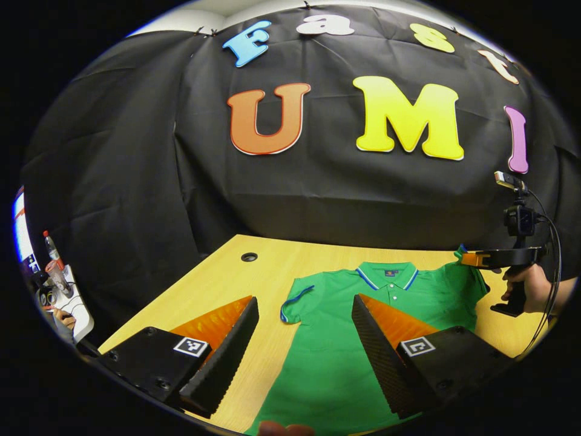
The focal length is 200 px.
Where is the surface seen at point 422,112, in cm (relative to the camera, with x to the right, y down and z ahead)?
(37.0, -35.6, 38.3)

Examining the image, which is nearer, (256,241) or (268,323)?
(268,323)

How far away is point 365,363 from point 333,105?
0.71 metres

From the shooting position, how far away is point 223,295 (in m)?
0.43

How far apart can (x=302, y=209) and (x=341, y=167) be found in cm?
19.9

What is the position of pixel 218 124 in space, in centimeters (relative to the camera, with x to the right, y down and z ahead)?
(-28.7, -40.7, 63.0)

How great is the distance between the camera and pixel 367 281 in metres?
0.43

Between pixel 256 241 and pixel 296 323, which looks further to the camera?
pixel 256 241

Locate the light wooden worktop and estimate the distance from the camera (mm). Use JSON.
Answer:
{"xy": [213, 284], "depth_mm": 465}

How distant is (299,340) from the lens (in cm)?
29.1

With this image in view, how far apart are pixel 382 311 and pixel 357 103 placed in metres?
0.59

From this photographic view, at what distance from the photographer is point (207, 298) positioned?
0.41 meters

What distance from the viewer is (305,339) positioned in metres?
0.29

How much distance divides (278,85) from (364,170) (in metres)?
0.45

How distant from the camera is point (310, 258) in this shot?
57.1 cm

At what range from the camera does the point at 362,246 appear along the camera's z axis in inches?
23.88

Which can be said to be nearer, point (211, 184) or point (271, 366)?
point (271, 366)

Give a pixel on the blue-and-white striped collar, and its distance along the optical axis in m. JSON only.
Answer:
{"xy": [409, 281], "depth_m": 0.398}

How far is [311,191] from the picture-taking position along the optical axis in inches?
23.78
